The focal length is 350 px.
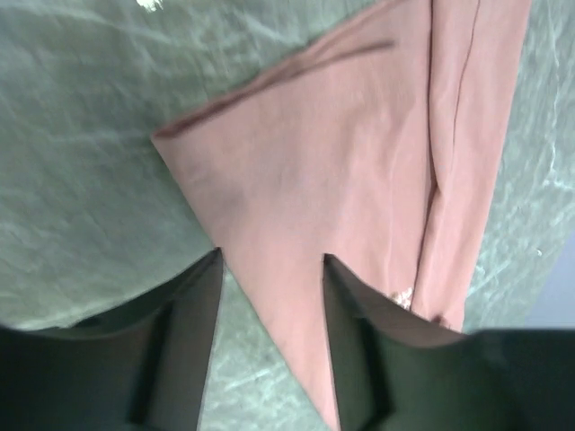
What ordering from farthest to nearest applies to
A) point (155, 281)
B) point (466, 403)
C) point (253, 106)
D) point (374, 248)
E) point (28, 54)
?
point (374, 248), point (155, 281), point (253, 106), point (28, 54), point (466, 403)

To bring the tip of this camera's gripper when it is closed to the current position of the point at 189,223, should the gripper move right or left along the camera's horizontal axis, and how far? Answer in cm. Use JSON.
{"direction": "left", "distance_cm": 4.8}

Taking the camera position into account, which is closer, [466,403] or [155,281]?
[466,403]

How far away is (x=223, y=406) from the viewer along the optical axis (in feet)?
1.061

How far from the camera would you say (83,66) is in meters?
0.133

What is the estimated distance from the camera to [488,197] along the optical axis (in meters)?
0.354

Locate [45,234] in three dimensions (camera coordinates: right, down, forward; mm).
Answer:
(-111, 8, 160)

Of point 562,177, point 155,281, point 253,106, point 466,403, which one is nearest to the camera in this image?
point 466,403

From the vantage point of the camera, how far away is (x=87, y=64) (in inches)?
5.25

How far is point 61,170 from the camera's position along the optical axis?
0.149 meters

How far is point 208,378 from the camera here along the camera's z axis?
288 mm

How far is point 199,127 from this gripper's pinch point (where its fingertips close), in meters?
0.073

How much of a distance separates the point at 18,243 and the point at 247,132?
0.118 metres

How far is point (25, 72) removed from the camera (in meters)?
0.126

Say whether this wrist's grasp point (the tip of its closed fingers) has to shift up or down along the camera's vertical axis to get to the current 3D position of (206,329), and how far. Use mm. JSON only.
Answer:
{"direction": "down", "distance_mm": 20}

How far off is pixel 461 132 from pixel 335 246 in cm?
13.2

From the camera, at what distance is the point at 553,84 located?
0.309m

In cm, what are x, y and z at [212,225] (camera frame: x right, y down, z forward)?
(-4.3, 0.5, 20.5)

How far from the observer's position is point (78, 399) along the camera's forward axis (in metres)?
0.053

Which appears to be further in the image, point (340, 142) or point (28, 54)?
point (340, 142)

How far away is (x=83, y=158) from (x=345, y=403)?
0.140 m

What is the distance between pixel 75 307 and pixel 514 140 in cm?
37.8

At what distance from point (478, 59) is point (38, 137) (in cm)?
26.6

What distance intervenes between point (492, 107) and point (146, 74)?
0.262 metres

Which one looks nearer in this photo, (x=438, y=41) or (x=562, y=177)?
(x=438, y=41)

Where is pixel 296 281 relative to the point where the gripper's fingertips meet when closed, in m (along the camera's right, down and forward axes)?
(0.013, 0.032, 0.125)

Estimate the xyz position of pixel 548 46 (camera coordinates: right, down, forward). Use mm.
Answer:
(207, -135, 275)
